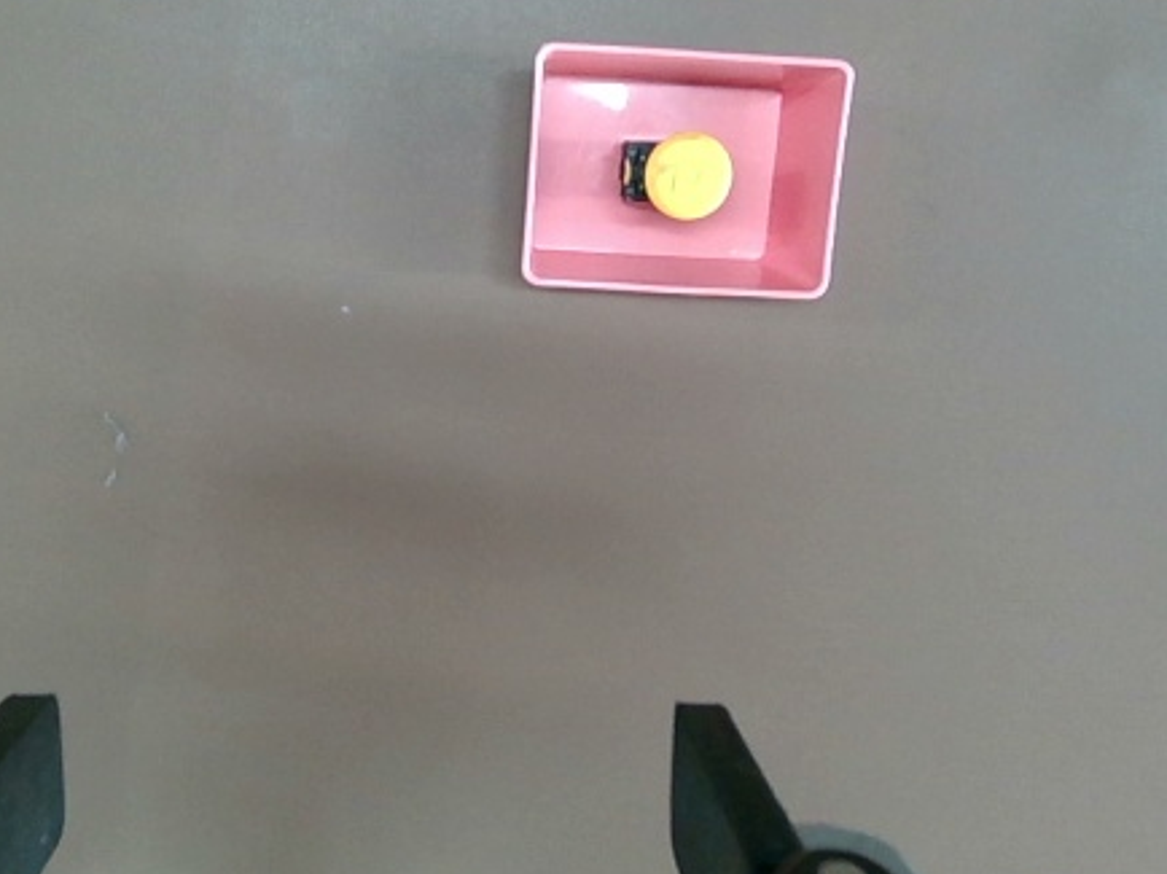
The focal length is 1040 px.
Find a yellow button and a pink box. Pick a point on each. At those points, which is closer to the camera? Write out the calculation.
Yellow button: pixel (687, 165), depth ≈ 46.1 cm
Pink box: pixel (775, 111), depth ≈ 53.3 cm
Comparison: 46.1 < 53.3
Answer: yellow button
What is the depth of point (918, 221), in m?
0.551
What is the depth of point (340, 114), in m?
0.532
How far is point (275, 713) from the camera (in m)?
0.597
